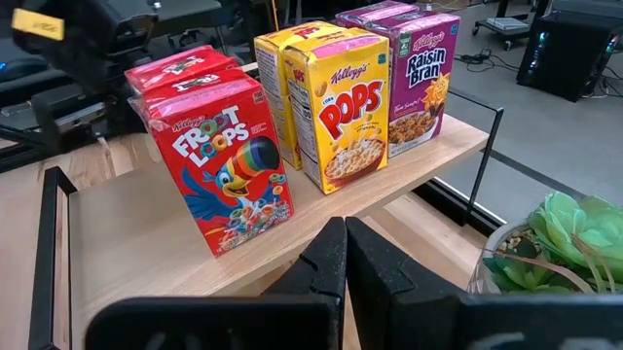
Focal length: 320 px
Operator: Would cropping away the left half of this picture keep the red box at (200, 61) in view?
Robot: no
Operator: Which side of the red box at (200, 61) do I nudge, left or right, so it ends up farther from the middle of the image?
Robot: right
